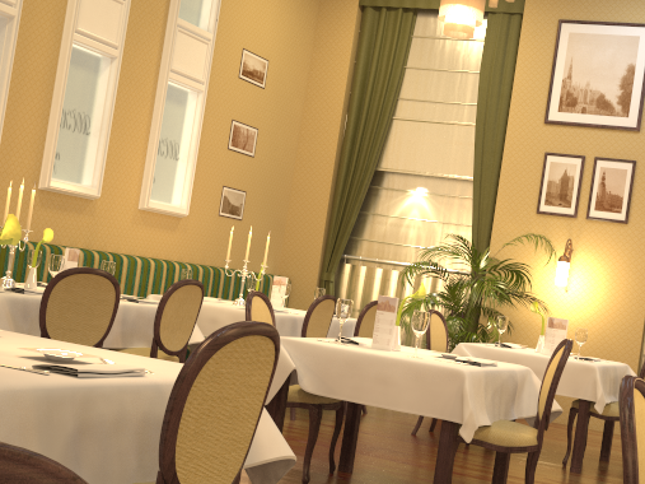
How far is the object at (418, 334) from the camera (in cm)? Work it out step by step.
Opposite edges: (424, 308), (414, 353)
Actual size ~ 22.6 cm
Apparent size = sqrt((424 - 414)**2 + (353 - 308)**2) = 46 px
Focal length ~ 1130 px
Depth = focal length * actual size / apparent size = 1130 * 22.6 / 46 = 555.2 cm
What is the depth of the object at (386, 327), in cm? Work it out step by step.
Opposite edges: (390, 296), (384, 350)
Actual size ~ 28.2 cm
Apparent size = sqrt((390 - 384)**2 + (350 - 296)**2) = 54 px
Depth = focal length * actual size / apparent size = 1130 * 28.2 / 54 = 590.1 cm
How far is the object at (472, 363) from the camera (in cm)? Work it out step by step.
Opposite edges: (454, 360), (497, 365)
Actual size ~ 21.6 cm
Apparent size = sqrt((497 - 454)**2 + (365 - 360)**2) = 43 px
Depth = focal length * actual size / apparent size = 1130 * 21.6 / 43 = 567.6 cm
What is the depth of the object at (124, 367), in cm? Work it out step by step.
Opposite edges: (103, 361), (150, 371)
Actual size ~ 13.2 cm
Apparent size = sqrt((150 - 103)**2 + (371 - 361)**2) = 48 px
Depth = focal length * actual size / apparent size = 1130 * 13.2 / 48 = 310.8 cm
